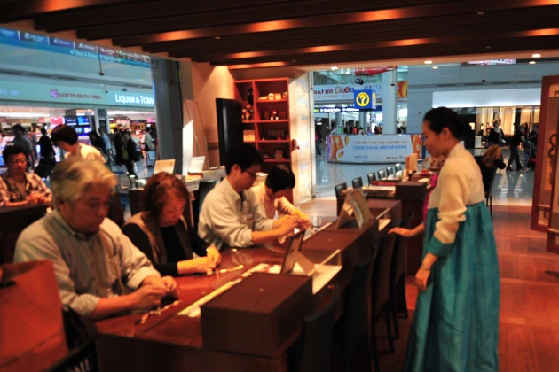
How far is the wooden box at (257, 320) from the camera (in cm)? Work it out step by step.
Endpoints: (200, 308), (311, 308)
Physical size ~ 38.0 cm
Size in the image = 311 - 200 = 111 px
Focal length ~ 430 px
Depth = focal length * physical size / size in the image = 430 * 38.0 / 111 = 147.2 cm
